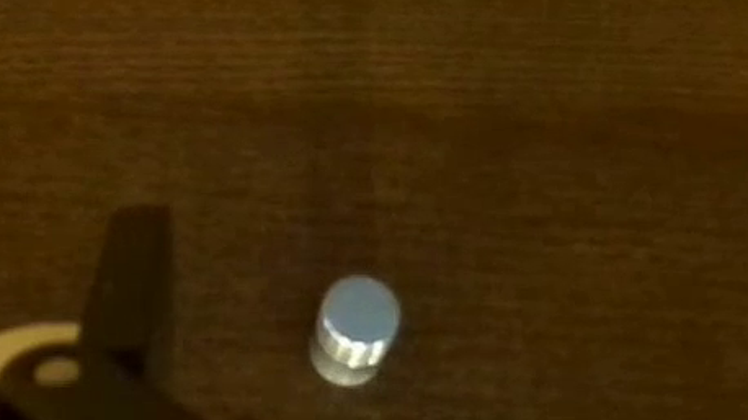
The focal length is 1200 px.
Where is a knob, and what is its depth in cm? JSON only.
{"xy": [358, 321], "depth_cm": 18.2}
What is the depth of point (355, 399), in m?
0.189
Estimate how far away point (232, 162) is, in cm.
21.0
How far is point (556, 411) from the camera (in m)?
0.190
